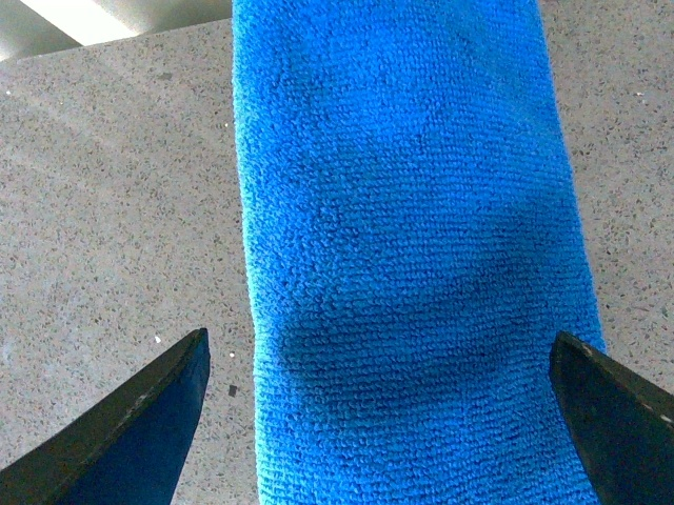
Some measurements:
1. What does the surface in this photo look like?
A speckled grey-beige, stone-like surface.
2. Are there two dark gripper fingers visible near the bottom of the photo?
Yes, two dark fingers.
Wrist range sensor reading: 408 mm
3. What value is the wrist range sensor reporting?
408 mm
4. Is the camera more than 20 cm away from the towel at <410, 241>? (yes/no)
No
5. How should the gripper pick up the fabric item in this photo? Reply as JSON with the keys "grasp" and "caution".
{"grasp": "pinch a fold or an edge of the cloth between the fingers", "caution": "lift slowly and avoid pressing the fingertips hard into the surface below"}
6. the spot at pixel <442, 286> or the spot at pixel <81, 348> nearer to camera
The spot at pixel <442, 286> is nearer.
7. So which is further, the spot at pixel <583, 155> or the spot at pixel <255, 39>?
the spot at pixel <583, 155>
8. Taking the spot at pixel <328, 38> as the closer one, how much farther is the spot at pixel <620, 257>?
About 12.6 cm.
